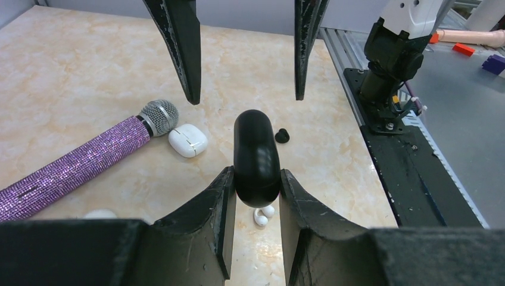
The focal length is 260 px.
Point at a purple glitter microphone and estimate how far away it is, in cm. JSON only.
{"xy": [43, 187], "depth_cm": 27.1}
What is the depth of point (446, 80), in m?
0.606
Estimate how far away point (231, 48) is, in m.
0.586
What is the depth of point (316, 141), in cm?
42.0
